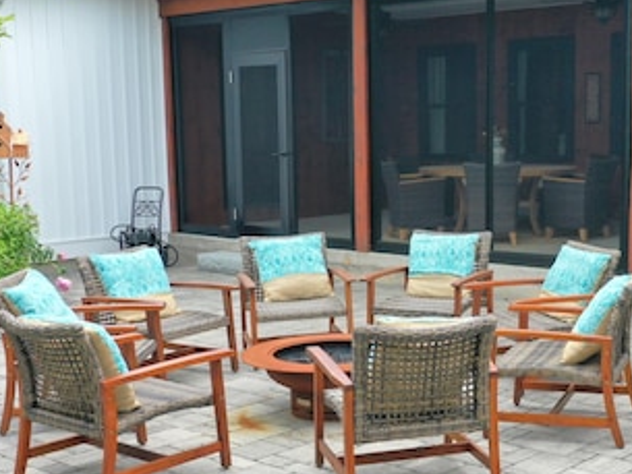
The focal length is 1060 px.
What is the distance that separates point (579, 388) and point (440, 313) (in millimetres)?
1812

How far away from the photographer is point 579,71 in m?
13.5

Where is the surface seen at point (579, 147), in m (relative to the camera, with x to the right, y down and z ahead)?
(3.43, -1.17, 13.65)

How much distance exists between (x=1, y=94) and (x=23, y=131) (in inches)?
24.0

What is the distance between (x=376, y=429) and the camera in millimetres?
4172

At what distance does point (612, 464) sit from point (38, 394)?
2497 mm

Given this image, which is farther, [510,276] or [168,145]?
[168,145]

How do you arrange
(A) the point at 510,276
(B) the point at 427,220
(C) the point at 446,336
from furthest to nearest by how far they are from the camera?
(B) the point at 427,220 > (A) the point at 510,276 > (C) the point at 446,336

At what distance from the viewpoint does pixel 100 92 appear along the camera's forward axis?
39.9 feet

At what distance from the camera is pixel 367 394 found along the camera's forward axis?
415 centimetres

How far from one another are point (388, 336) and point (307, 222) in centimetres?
1032

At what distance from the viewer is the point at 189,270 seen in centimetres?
1170

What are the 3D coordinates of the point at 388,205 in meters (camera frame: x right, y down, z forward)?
(0.84, -0.36, 12.26)

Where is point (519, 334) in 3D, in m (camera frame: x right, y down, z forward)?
(1.00, 0.48, 5.15)

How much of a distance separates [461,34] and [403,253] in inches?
222

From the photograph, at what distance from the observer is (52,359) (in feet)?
14.5

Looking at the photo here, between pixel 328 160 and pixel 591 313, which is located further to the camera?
pixel 328 160

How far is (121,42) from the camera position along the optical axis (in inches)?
485

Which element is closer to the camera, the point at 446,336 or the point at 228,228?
the point at 446,336

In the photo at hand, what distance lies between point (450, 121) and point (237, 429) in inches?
408

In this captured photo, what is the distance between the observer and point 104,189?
40.1 feet

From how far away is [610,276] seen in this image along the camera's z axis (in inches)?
234

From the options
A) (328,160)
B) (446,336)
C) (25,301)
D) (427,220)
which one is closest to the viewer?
(446,336)
